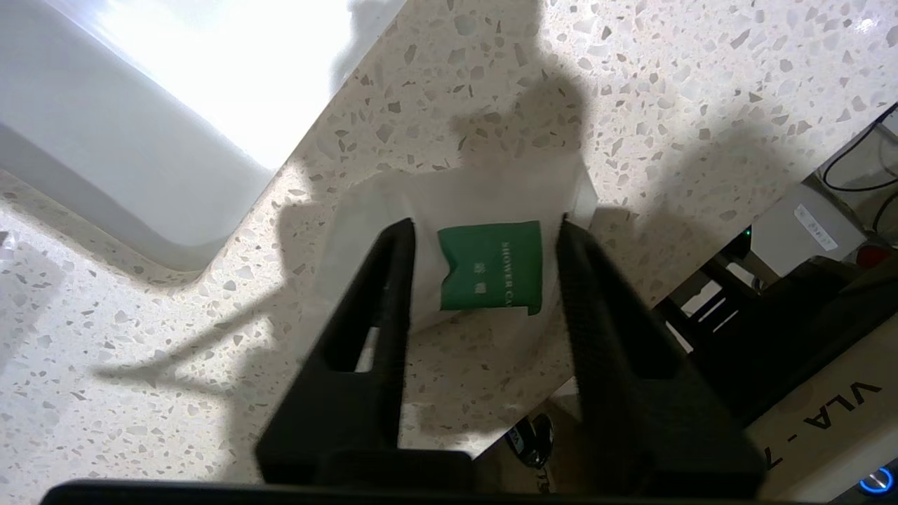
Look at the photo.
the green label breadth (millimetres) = 25
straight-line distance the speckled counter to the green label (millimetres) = 66
